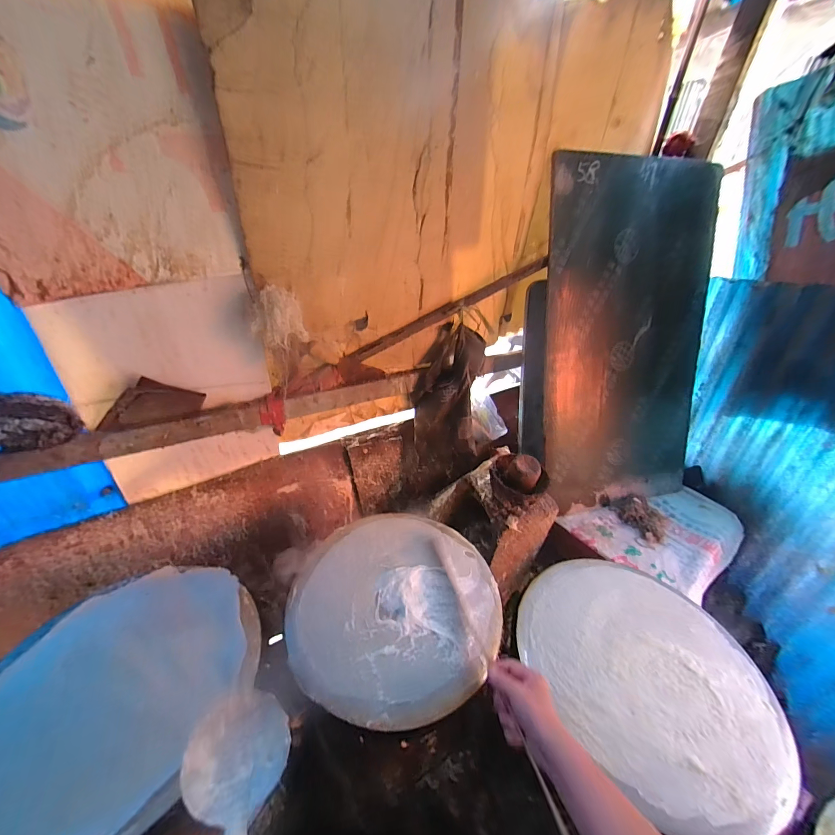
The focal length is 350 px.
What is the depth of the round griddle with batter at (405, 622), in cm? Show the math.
Opposite edges: (284, 622), (502, 622)
Physical size ≈ 39.7 cm
Size in pixels = 502 - 284 = 218 px
Depth = focal length × physical size / size in pixels = 350 × 39.7 / 218 = 63.7 cm
